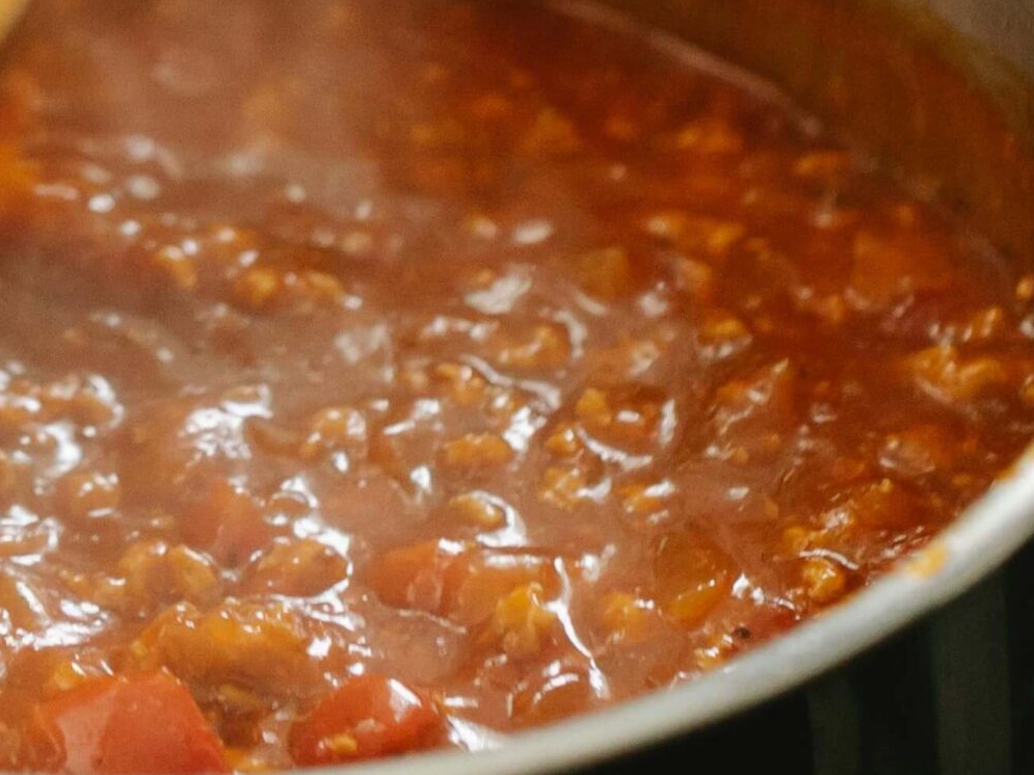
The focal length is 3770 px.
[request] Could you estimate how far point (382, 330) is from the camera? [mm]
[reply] 540
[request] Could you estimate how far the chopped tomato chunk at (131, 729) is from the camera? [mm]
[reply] 449
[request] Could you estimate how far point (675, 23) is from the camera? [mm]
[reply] 598
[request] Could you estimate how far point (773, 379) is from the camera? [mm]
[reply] 524
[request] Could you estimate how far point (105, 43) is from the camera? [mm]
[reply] 598
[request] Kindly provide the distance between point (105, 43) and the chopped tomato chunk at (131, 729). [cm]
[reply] 17.2
